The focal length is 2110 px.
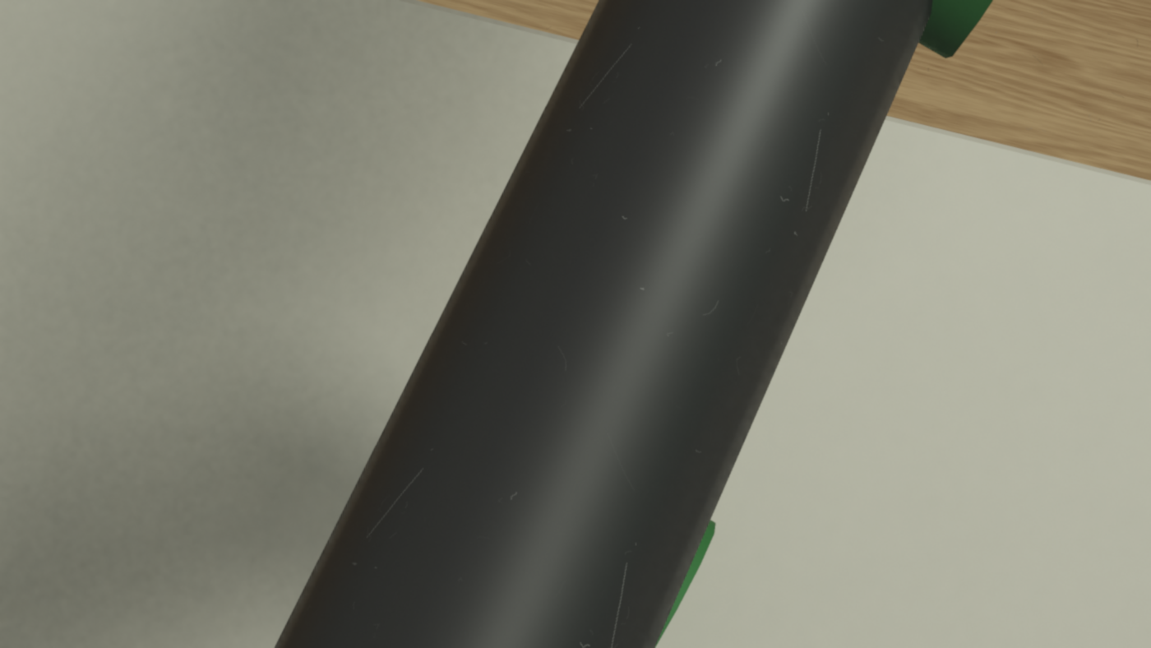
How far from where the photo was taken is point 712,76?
28.2 cm

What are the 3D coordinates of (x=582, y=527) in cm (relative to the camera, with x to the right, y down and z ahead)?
(0.1, 2.5, 26.1)

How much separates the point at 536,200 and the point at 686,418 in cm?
3.6

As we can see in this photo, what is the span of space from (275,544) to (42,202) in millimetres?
137

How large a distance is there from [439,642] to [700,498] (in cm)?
4.2

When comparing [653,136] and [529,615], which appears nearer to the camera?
[529,615]

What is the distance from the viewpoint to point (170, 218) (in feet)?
2.297

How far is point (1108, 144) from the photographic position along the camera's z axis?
1477mm

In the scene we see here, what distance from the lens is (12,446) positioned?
2.268 ft

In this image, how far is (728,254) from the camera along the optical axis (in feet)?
0.906

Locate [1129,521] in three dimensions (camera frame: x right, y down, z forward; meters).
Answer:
(0.183, 0.065, 0.699)

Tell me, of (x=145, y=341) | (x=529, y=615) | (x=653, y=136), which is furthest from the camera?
(x=145, y=341)

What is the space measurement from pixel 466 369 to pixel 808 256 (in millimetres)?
51

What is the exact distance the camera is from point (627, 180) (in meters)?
0.276

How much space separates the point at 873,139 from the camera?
0.994ft

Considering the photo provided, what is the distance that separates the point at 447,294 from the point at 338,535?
430 mm

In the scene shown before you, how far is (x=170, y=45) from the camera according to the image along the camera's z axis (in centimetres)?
70.6

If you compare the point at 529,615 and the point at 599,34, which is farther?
the point at 599,34

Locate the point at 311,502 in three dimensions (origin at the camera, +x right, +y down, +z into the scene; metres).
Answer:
(-0.086, 0.058, 0.692)

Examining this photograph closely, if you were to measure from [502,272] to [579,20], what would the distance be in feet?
3.989

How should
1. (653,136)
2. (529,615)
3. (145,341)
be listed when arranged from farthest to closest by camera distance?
(145,341), (653,136), (529,615)

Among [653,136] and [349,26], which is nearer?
[653,136]

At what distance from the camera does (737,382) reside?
0.278m
